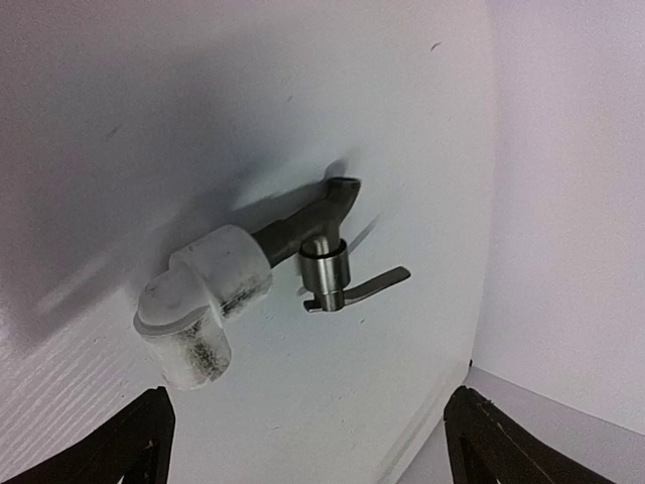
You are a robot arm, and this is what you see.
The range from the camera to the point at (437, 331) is 0.500 m.
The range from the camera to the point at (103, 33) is 0.092 m.
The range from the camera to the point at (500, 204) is 0.590 m.
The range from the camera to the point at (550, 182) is 0.490 m.
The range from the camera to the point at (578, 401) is 0.725 m.
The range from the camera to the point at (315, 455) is 0.314 m.
